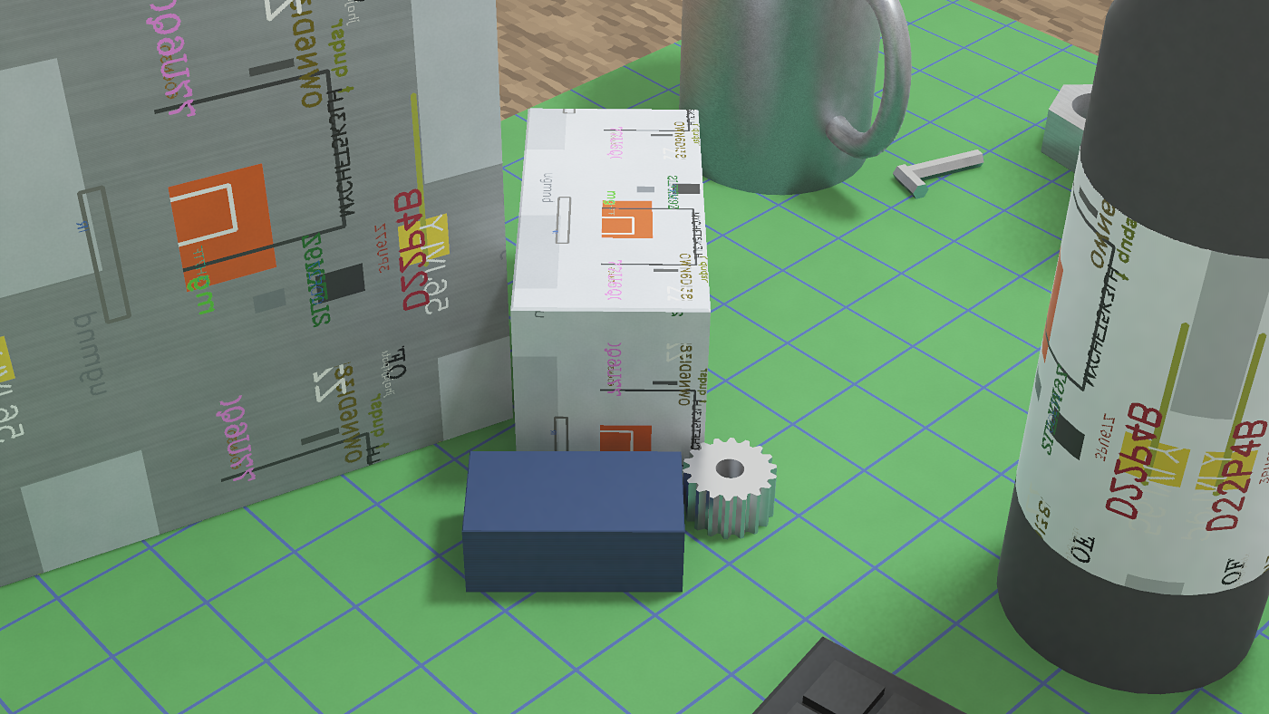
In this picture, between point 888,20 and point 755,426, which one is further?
point 888,20

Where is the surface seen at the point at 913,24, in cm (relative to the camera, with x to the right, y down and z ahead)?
(12.9, -15.4, 81.3)

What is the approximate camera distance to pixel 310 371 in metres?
0.535

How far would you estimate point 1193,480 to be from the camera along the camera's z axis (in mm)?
448

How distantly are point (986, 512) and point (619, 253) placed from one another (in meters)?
0.142

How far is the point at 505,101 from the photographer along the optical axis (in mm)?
2294

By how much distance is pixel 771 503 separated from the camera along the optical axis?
0.549 m

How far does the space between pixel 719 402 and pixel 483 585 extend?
11.6cm

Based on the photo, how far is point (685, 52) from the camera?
0.690 meters

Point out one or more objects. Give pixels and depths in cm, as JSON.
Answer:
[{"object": "box", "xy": [611, 283], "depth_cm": 53.6}, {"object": "block", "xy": [574, 522], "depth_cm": 51.3}]

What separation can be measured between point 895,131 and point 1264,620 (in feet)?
0.747

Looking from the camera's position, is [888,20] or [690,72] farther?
[690,72]

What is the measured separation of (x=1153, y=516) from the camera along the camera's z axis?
0.458 metres

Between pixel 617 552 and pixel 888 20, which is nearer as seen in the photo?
pixel 617 552

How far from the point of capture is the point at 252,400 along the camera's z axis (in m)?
0.530

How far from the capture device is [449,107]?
50.5 centimetres

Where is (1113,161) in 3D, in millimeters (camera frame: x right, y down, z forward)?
(113, -46, 417)

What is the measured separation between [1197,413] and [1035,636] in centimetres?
10.1
